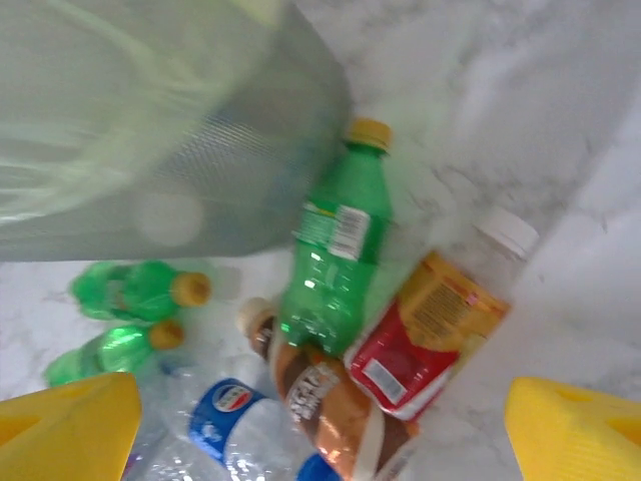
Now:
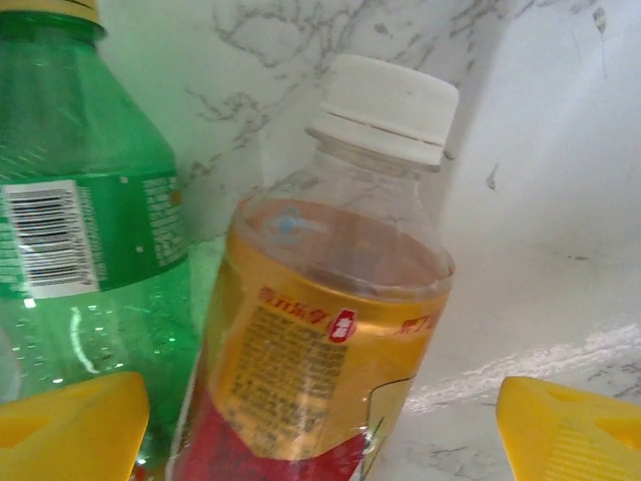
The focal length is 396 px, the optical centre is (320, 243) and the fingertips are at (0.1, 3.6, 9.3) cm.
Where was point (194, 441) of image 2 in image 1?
[381, 334]
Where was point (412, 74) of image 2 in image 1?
[522, 222]
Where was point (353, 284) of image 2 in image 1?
[480, 285]
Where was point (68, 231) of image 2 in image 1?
[355, 232]
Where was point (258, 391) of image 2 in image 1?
[425, 316]
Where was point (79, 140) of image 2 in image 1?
[370, 197]
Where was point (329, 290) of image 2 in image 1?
[471, 283]
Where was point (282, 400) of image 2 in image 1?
[435, 322]
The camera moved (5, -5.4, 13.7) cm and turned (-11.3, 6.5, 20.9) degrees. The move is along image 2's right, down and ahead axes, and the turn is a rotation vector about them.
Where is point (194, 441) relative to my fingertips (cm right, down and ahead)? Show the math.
Match in image 1: (381, 334)
Lens distortion: small
Corrected for the turn = (381, 334) rotated by (11.3, -6.5, -20.9) degrees = (349, 237)
Parallax in y = 237 - 441 = -204 px
Pixels from centre = 237 - 243 = -6 px
Depth = (focal length * move down - pixels from centre * move ahead) / parallax = (396 * (-5.4) - (-6) * 13.7) / (-204) = (-2138.4 - (-82.2)) / (-204) = -2056.2 / (-204) = 10.1 cm
Right of the camera = (x - centre x) * depth / focal length = (194 - 320) * 10.1 / 396 = -3.2 cm
Down from the camera = (y - centre y) * depth / focal length = (441 - 243) * 10.1 / 396 = 5.0 cm
Offset = (right, down, depth) - fingertips = (-3.2, 5.0, 10.1) - (0.1, 3.6, 9.3) = (-3.3, 1.4, 0.8) cm
Between the fingers? maybe
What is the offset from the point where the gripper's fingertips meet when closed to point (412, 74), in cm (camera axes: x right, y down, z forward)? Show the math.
Match in image 1: (522, 222)
Lens distortion: small, but there's too little parallax to triangulate reliably
Depth by eye ≈ 7.6 cm
Right of the camera = (x - centre x) * depth / focal length = (412 - 320) * 7.6 / 396 = 1.8 cm
Down from the camera = (y - centre y) * depth / focal length = (74 - 243) * 7.6 / 396 = -3.2 cm
Offset = (right, down, depth) - fingertips = (1.8, -3.2, 7.6) - (0.1, 3.6, 9.3) = (1.7, -6.8, -1.7) cm
Between the fingers? no
